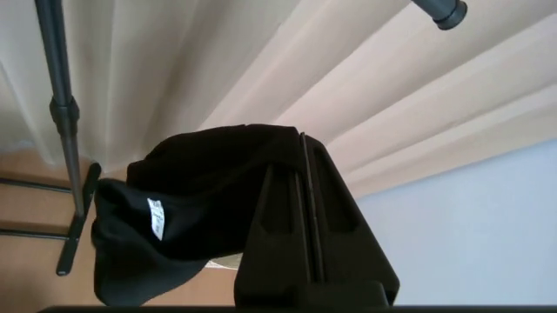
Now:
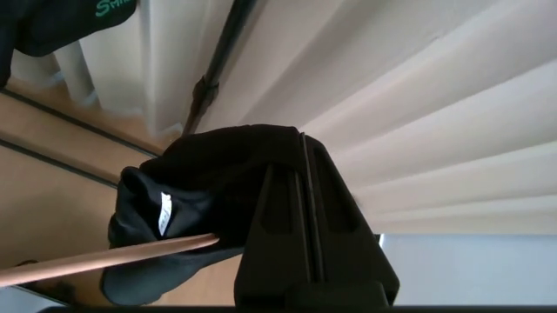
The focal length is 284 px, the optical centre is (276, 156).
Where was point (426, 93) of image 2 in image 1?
[298, 73]
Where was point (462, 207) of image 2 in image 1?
[365, 167]
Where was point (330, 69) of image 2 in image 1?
[208, 65]
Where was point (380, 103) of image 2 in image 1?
[265, 88]
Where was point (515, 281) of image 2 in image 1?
[418, 219]
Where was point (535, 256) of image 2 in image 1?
[428, 193]
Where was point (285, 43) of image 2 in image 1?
[157, 46]
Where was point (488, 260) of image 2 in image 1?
[398, 207]
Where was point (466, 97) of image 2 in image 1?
[330, 71]
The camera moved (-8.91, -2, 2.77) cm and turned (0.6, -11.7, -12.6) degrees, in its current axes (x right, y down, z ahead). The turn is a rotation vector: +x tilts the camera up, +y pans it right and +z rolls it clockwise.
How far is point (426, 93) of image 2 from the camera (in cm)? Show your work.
Same point in image 1: (298, 73)
Lens distortion: small
Without the rotation = (298, 73) rotated by (-0.6, 11.7, 12.6) degrees = (376, 86)
Shift in x = 376 - 426 = -50 px
Pixels from centre = 376 - 276 = 100 px
Depth = (focal length * move right - pixels from centre * move ahead) / shift = (284 * (-8.91) - 100 * 2.77) / (-50) = (-2530.44 - 277) / (-50) = -2807.44 / (-50) = 56.1 cm
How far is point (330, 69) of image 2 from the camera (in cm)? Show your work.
Same point in image 1: (208, 65)
Lens distortion: small
Without the rotation = (208, 65) rotated by (-0.6, 11.7, 12.6) degrees = (287, 64)
Shift in x = 287 - 330 = -43 px
Pixels from centre = 287 - 276 = 11 px
Depth = (focal length * move right - pixels from centre * move ahead) / shift = (284 * (-8.91) - 11 * 2.77) / (-43) = (-2530.44 - 30.47) / (-43) = -2560.91 / (-43) = 59.6 cm
